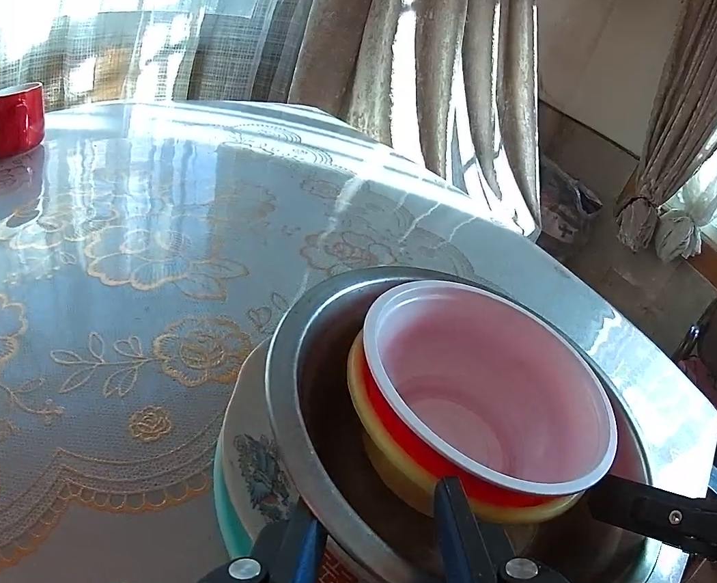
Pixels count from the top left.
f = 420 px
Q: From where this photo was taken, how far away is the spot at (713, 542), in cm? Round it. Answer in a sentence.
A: The distance from the camera to the spot at (713, 542) is 8 cm.
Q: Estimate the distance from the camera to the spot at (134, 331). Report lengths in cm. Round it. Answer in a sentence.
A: The spot at (134, 331) sits 22 cm from the camera.
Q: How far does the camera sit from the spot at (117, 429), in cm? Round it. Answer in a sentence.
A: The spot at (117, 429) has a depth from the camera of 16 cm.
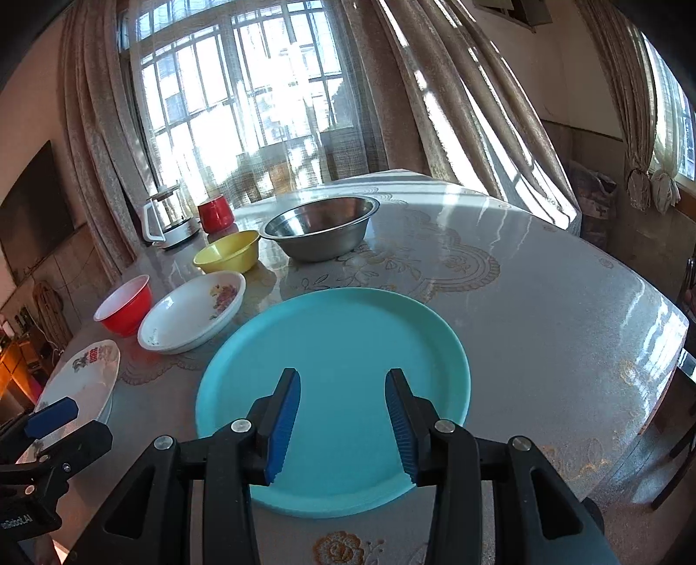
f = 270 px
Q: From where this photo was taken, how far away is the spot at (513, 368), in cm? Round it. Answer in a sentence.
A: The distance from the camera to the spot at (513, 368) is 16 cm.
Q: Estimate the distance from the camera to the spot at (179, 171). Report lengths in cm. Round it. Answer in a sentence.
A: The spot at (179, 171) sits 92 cm from the camera.
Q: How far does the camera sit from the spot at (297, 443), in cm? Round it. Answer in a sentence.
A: The spot at (297, 443) has a depth from the camera of 15 cm.
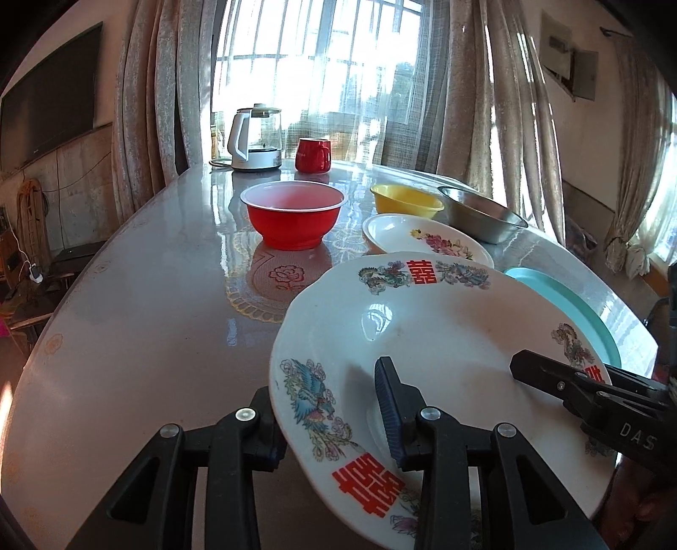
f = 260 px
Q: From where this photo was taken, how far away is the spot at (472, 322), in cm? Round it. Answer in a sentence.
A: The distance from the camera to the spot at (472, 322) is 16 cm.
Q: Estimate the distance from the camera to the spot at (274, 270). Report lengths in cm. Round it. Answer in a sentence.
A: The spot at (274, 270) sits 23 cm from the camera.
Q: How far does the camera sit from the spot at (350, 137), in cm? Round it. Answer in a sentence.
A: The spot at (350, 137) has a depth from the camera of 97 cm.
